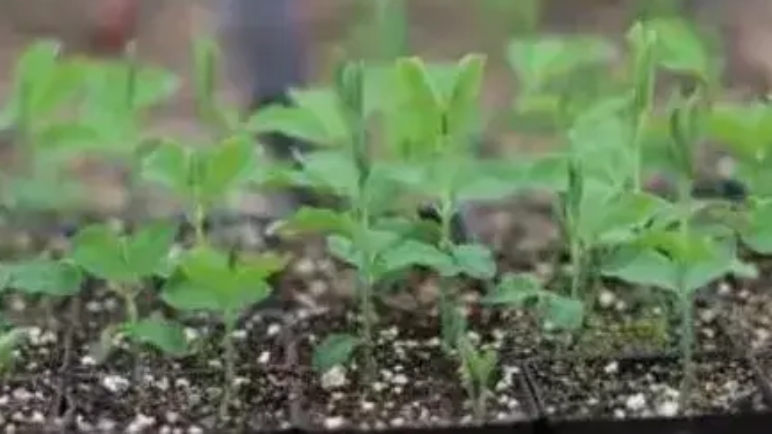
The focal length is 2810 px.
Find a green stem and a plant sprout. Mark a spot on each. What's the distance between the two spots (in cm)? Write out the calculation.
Green stem: at (687, 347), depth: about 71.4 cm
Plant sprout: at (223, 297), depth: about 69.5 cm
Difference across the image: about 11.8 cm
Depth difference = 71.4 - 69.5 = 1.9 cm
Distance = sqrt(difference across the image^2 + depth difference^2) = sqrt(11.8^2 + 1.9^2) = 12.0 cm
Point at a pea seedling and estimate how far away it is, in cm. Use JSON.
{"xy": [771, 180], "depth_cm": 75.0}
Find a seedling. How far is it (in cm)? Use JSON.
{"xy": [356, 194], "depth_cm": 71.9}
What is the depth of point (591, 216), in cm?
70.9
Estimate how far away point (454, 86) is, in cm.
72.8
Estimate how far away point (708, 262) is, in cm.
69.0
